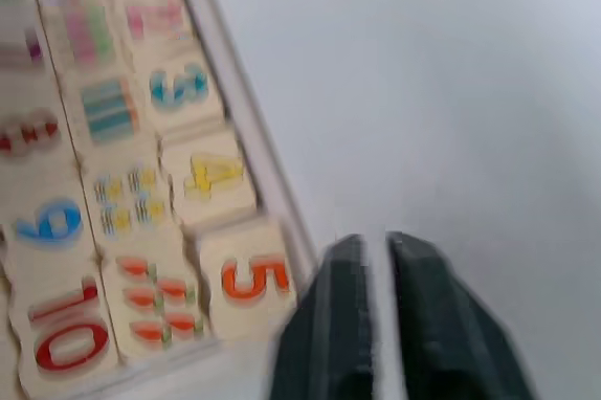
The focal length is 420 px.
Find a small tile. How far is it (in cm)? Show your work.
Location: (245, 268)
Endpoints: (211, 290), (290, 272)
Size in the image = √((290 - 211)² + (290 - 272)²) = 81 px
Real size ≈ 2.6 cm
Distance from the camera = focal length · real size / size in the image = 420 · 2.6 / 81 = 13.5 cm
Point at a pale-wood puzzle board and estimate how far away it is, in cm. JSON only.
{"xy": [124, 167], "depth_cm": 14.3}
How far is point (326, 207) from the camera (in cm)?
14.8
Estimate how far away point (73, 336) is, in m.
0.13
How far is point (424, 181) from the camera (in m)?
0.15
